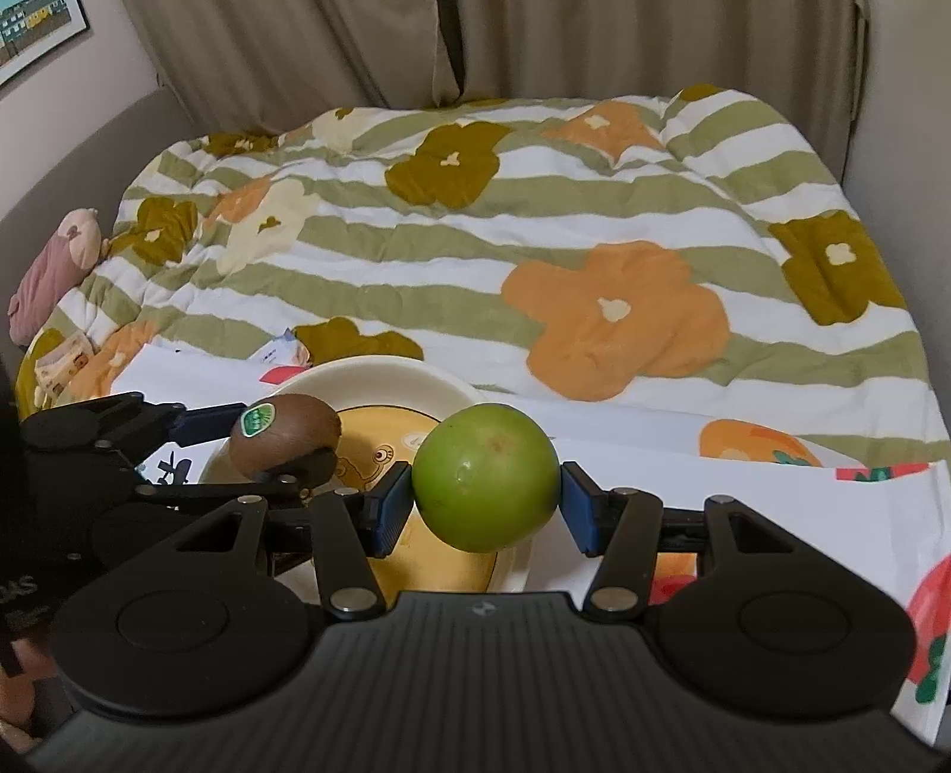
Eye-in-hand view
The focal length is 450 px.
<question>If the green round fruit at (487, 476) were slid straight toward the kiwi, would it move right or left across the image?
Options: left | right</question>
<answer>left</answer>
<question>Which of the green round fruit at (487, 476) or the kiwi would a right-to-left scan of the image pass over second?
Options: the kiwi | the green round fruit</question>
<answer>the kiwi</answer>
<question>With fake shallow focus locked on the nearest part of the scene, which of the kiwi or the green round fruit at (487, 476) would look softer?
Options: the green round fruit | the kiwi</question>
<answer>the kiwi</answer>
